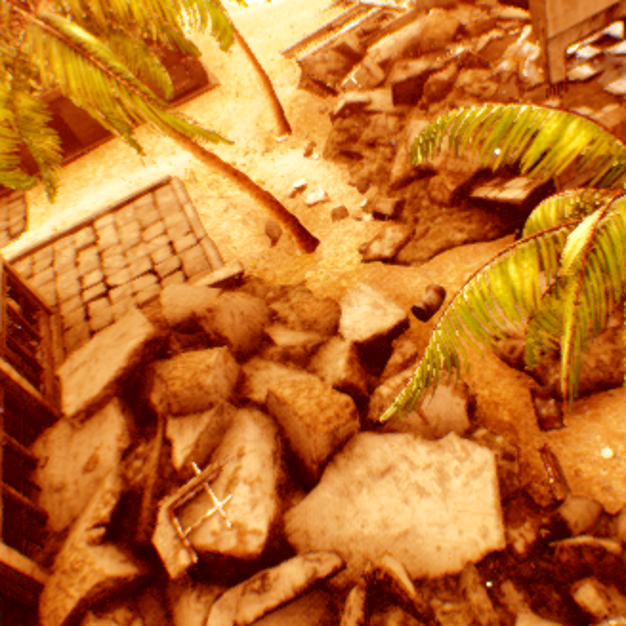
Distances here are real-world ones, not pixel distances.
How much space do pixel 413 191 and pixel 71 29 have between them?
9.76 metres

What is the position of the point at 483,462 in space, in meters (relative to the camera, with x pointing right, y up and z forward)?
(3.33, -2.86, 11.73)

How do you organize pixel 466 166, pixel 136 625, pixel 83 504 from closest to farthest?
pixel 136 625, pixel 83 504, pixel 466 166

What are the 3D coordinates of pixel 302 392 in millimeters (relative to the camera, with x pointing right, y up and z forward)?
(-164, -1546, 12346)

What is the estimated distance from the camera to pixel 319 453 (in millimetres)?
11860

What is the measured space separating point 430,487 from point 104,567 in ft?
19.4

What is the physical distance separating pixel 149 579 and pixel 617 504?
8674 mm

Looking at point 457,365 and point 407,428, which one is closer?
point 457,365

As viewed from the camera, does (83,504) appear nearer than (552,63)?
No

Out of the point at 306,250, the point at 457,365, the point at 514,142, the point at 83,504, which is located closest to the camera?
the point at 514,142

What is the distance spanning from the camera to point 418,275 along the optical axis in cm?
1585

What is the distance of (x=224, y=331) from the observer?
1462cm

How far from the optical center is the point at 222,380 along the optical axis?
12868mm

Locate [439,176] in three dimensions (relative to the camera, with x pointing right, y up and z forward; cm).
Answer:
(365, 391, 1695)

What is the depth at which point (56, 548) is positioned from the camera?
13.1 metres

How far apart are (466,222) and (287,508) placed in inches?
356

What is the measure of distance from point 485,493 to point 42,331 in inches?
540

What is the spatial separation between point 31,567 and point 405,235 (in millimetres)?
11241

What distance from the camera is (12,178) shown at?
14.0 meters

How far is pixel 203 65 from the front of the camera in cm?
3289

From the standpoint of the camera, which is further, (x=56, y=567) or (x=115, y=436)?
(x=115, y=436)

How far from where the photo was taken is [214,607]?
10445mm

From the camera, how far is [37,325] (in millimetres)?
19160
